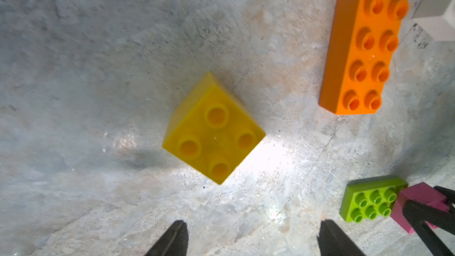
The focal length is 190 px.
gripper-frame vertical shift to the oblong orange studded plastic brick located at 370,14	8.9 cm up
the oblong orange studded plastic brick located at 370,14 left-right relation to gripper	right
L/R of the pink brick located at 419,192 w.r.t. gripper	right
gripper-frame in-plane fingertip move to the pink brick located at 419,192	15.3 cm right, 4.7 cm down
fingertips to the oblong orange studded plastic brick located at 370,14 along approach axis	4.7 cm
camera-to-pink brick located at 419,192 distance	17.6 cm
